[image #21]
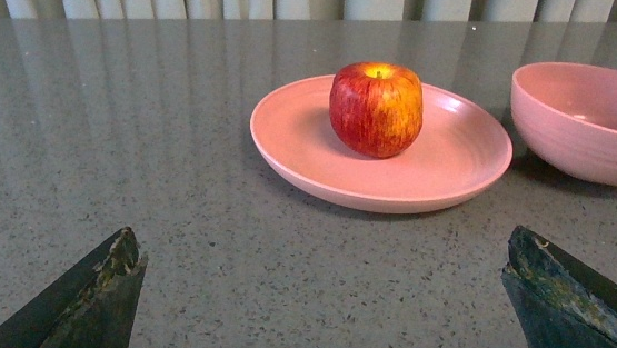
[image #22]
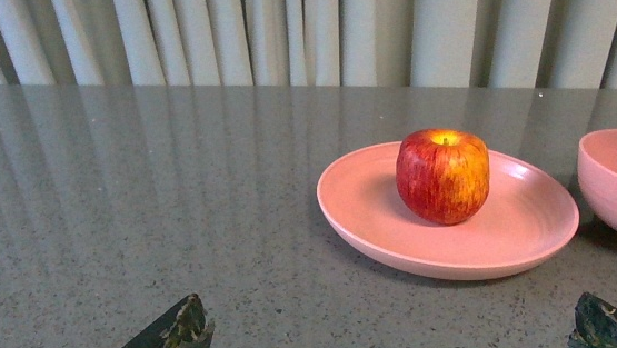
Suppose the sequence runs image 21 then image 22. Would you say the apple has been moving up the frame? no
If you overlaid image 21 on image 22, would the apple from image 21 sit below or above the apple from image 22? above
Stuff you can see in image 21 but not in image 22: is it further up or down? down
